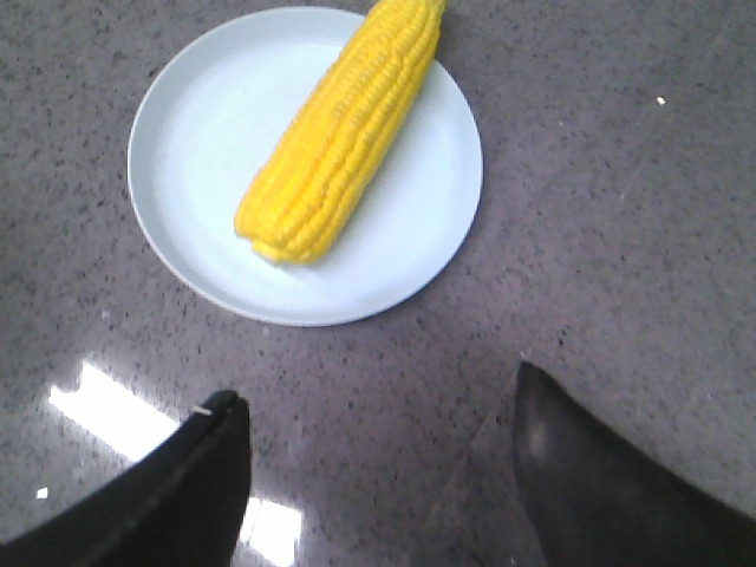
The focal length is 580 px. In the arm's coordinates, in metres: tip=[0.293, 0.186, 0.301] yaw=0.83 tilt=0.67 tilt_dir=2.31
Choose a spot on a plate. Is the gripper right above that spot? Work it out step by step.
Plate: at (214, 115)
Where the gripper would land: (361, 447)
Offset right in the picture ≈ -0.080 m
Offset up in the picture ≈ 0.179 m
Picture right, in the arm's axes = (cos(yaw), sin(yaw)) = (cos(0.83), sin(0.83)) = (0.675, 0.738)
Picture up, in the arm's axes = (-sin(yaw), cos(yaw)) = (-0.738, 0.675)
Move = offset right × picture right + offset up × picture up = -0.080 × (0.675, 0.738) + 0.179 × (-0.738, 0.675) = (-0.186, 0.062) m
Target = tip + move = (0.293, 0.186) + (-0.186, 0.062) = (0.107, 0.248) m
Distance to move = √((-0.186)² + 0.062²) = 0.196 m
Lined up (within 0.02 m)? 0.196 ≥ 0.02, so no
